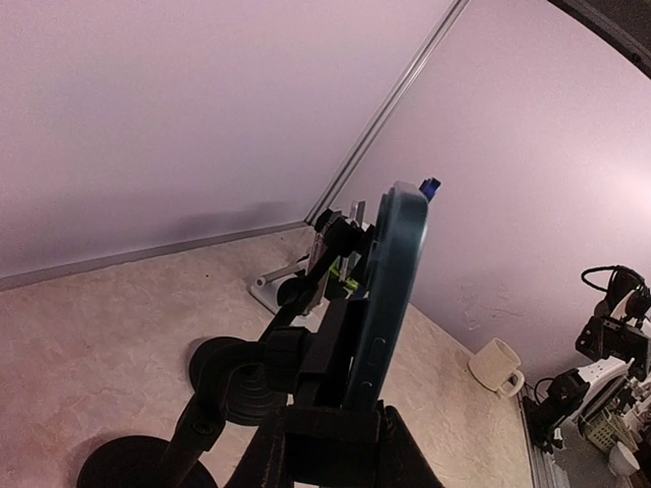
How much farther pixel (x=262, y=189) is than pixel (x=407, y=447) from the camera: 61 cm.
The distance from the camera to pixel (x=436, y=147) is 89 cm.
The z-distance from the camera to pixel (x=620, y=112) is 68 cm.
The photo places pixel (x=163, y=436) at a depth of 25 cm.
